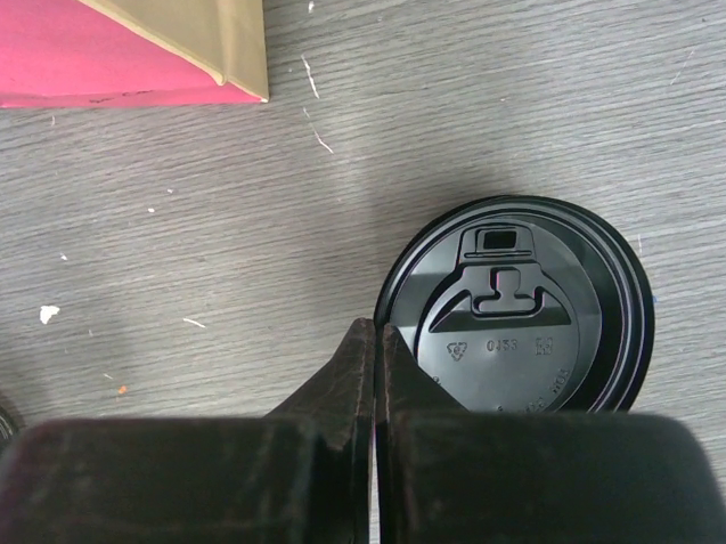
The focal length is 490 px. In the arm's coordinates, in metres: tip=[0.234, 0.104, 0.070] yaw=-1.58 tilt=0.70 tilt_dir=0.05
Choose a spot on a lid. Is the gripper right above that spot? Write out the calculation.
Lid: pixel (523, 310)
Where the gripper would land: (385, 293)
Offset right in the picture ≈ 0.048 m
Offset up in the picture ≈ 0.004 m
Picture right, in the arm's axes = (cos(yaw), sin(yaw)) = (cos(-1.58), sin(-1.58)) = (-0.009, -1.000)
Picture up, in the arm's axes = (-sin(yaw), cos(yaw)) = (1.000, -0.009)
Move = offset right · picture right + offset up · picture up = 0.048 · (-0.009, -1.000) + 0.004 · (1.000, -0.009) = (0.004, -0.048) m
Goal = tip + move = (0.234, 0.104) + (0.004, -0.048) = (0.238, 0.056) m
Length of the move = √(0.004² + (-0.048)²) = 0.048 m
Lined up (within 0.02 m)? 0.048 ≥ 0.02, so no
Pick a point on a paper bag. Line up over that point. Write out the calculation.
Paper bag: pixel (81, 48)
Where the gripper would land: (385, 293)
Offset right in the picture ≈ -0.061 m
Offset up in the picture ≈ 0.073 m
Picture right, in the arm's axes = (cos(yaw), sin(yaw)) = (cos(-1.58), sin(-1.58)) = (-0.009, -1.000)
Picture up, in the arm's axes = (-sin(yaw), cos(yaw)) = (1.000, -0.009)
Move = offset right · picture right + offset up · picture up = -0.061 · (-0.009, -1.000) + 0.073 · (1.000, -0.009) = (0.074, 0.060) m
Goal = tip + move = (0.234, 0.104) + (0.074, 0.060) = (0.308, 0.164) m
Length of the move = √(0.074² + 0.060²) = 0.095 m
Lined up before moving (within 0.02 m)? 0.095 ≥ 0.02, so no
